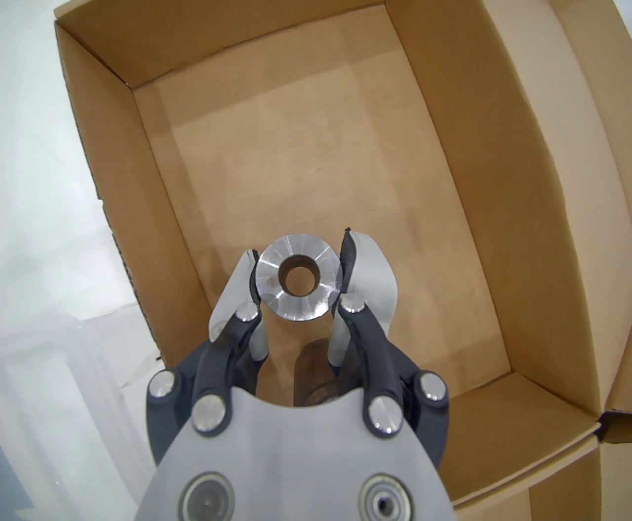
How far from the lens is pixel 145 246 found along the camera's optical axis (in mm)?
125

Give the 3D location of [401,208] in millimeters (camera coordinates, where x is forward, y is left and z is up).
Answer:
(170, -68, 30)

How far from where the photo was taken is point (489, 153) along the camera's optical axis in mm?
135

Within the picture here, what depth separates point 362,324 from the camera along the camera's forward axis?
3.21 inches

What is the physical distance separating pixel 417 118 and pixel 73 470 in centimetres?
39.9

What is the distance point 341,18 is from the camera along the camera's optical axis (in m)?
0.165

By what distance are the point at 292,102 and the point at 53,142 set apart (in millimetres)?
186

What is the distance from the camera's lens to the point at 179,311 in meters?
0.134

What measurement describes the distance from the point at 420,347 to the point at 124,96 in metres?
0.273

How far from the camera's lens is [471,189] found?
0.516 feet

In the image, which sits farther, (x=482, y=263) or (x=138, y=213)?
(x=482, y=263)

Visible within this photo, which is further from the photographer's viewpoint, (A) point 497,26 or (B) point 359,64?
(B) point 359,64

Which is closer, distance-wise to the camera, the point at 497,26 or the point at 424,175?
the point at 497,26

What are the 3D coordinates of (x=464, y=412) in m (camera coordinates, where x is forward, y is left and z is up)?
(0.160, -0.113, -0.117)

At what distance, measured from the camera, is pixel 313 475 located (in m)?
0.047

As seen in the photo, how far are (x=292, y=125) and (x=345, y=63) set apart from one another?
6.1 centimetres

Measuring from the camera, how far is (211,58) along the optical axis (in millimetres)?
164
